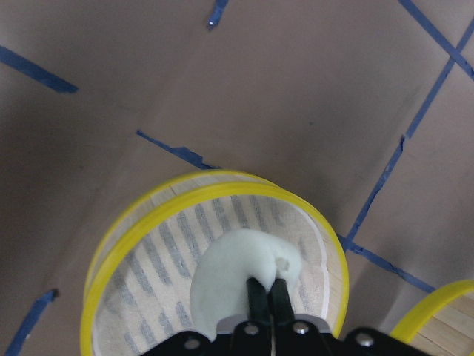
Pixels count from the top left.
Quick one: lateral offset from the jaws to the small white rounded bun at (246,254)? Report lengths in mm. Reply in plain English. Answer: From here, 9 millimetres left.
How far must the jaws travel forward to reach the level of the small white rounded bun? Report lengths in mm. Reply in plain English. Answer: 16 millimetres or so.
